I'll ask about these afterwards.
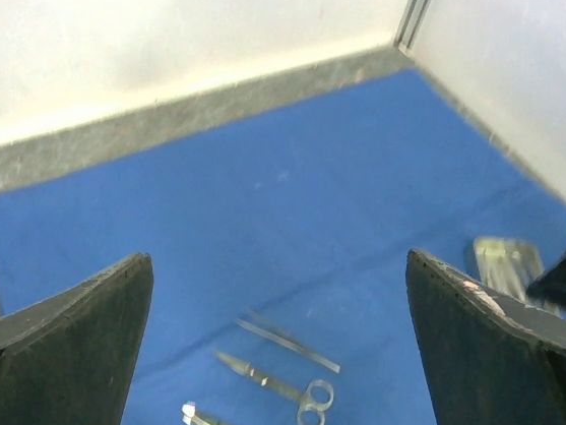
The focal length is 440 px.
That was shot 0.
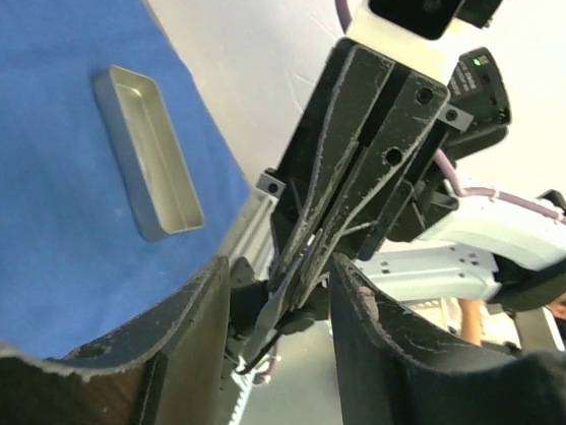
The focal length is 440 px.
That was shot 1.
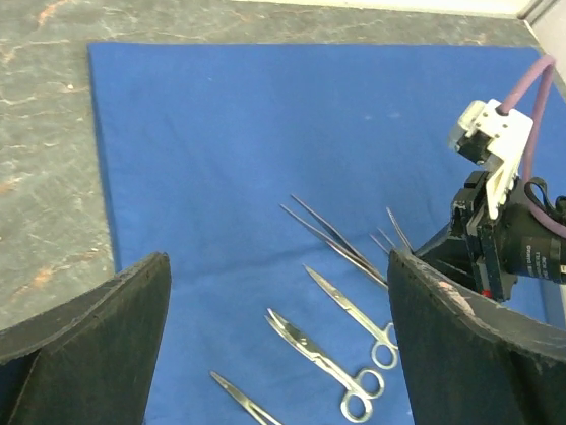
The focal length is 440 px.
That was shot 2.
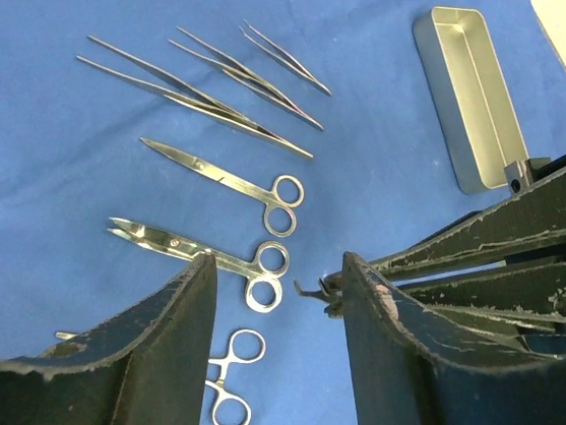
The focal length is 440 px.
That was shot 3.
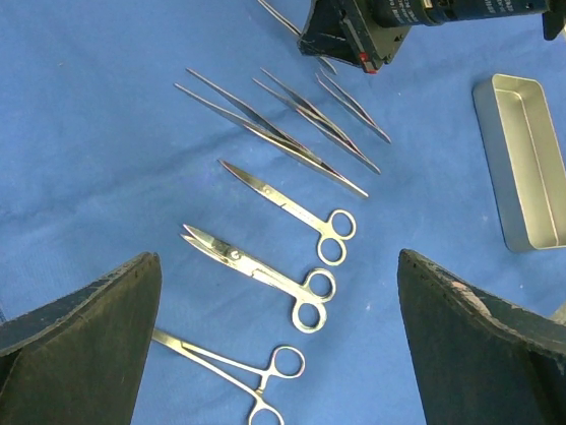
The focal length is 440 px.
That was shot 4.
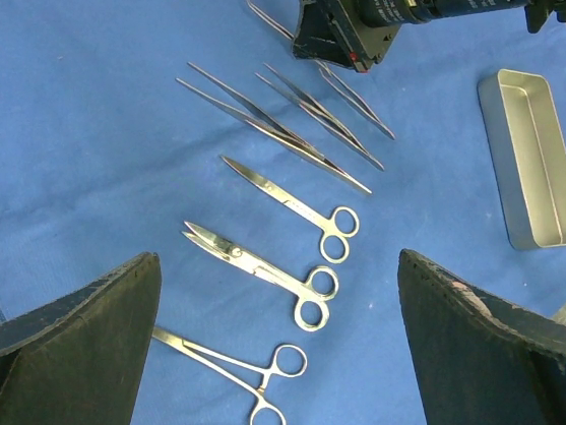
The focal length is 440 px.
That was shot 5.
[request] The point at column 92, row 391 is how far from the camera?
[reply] about 9.6 cm
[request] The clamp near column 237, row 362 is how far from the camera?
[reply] about 32.2 cm
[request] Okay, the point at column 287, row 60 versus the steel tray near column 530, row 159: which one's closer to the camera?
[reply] the point at column 287, row 60
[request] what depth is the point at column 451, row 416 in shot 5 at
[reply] about 10.3 cm
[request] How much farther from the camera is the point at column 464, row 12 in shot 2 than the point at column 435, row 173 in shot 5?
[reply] 32.7 cm
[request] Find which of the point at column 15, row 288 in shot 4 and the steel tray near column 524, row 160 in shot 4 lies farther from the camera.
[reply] the steel tray near column 524, row 160 in shot 4
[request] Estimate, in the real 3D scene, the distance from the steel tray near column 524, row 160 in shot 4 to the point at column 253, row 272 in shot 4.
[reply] about 36.6 cm
